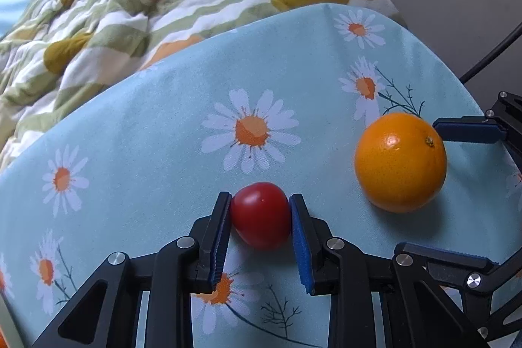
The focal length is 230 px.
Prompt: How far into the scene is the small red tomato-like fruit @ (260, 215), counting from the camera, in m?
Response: 0.100

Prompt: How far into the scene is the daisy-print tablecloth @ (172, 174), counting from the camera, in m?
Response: 0.133

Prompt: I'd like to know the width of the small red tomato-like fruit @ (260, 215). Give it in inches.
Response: 1.1

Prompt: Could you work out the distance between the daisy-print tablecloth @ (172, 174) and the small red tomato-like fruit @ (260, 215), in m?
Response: 0.064

